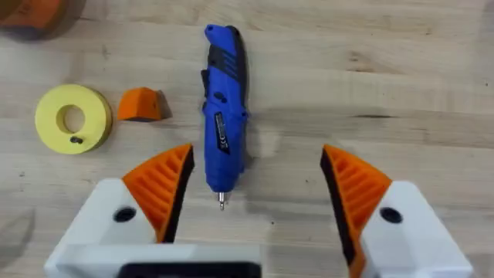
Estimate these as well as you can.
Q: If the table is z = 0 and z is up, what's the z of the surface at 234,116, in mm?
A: 37 mm
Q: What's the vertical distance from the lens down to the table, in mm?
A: 377 mm
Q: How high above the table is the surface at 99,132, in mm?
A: 15 mm
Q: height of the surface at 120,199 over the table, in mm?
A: 273 mm
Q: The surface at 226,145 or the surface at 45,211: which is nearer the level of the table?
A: the surface at 45,211
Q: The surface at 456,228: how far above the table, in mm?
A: 0 mm
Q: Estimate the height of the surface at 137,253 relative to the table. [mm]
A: 300 mm
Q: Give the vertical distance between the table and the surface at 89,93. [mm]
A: 15 mm
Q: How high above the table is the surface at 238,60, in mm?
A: 33 mm
